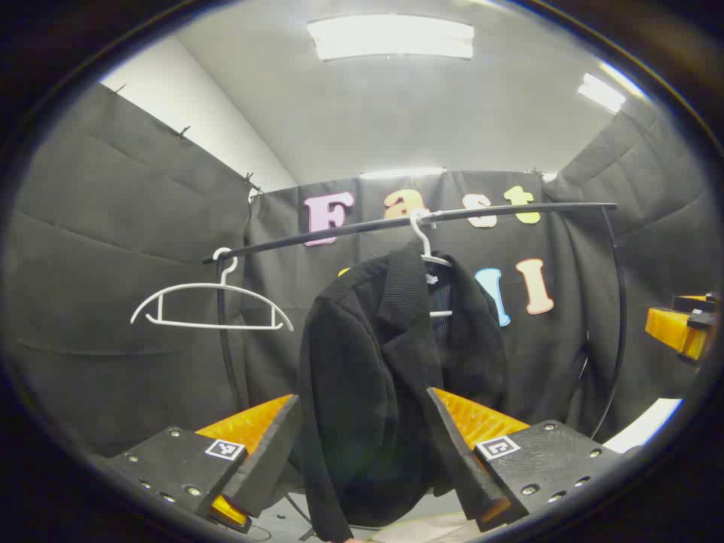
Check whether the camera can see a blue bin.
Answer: Nope
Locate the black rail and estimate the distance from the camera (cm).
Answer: (x=426, y=219), 41.6 centimeters
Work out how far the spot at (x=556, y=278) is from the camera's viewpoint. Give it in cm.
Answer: Approximately 84.5 centimeters.
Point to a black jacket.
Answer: (x=376, y=377)
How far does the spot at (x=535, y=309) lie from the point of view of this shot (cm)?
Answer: Close to 83.3 centimeters.
